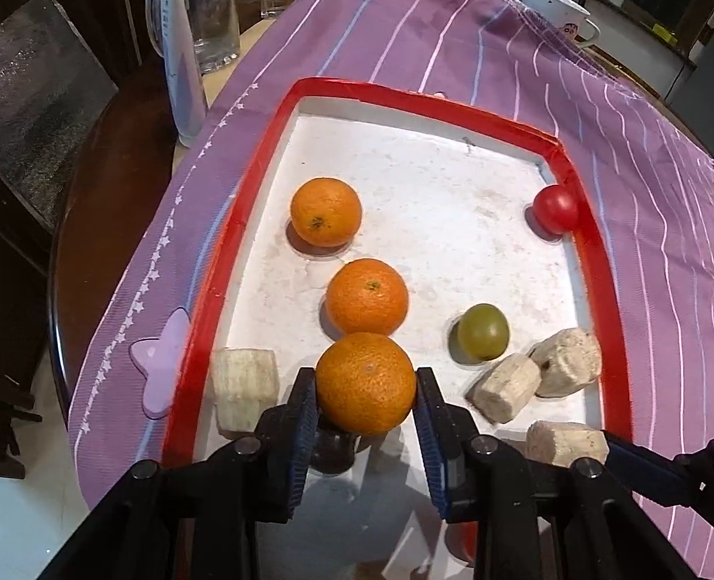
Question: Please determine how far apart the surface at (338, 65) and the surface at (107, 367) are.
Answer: 282 millimeters.

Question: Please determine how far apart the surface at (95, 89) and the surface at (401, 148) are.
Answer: 525 millimeters.

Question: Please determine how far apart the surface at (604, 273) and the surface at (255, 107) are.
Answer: 259 millimeters.

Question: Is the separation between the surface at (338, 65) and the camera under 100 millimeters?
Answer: No.

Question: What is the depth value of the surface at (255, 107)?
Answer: 225 millimeters.

